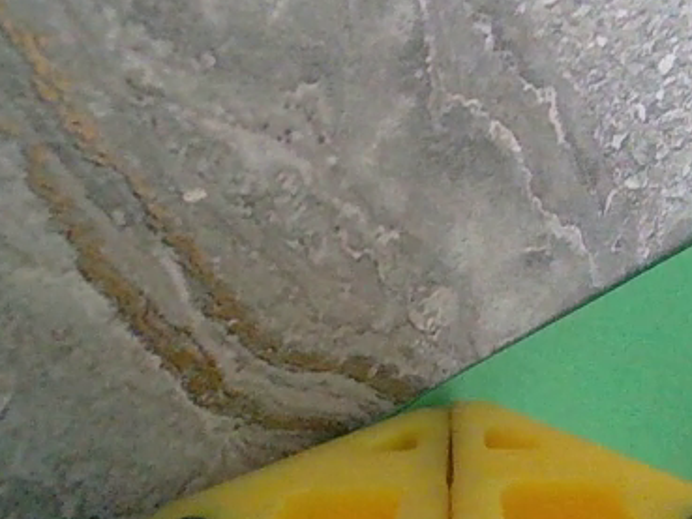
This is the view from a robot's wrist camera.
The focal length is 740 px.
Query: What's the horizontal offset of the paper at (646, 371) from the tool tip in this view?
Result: Approximately 34mm to the right.
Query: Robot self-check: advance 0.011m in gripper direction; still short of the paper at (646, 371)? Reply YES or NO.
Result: YES
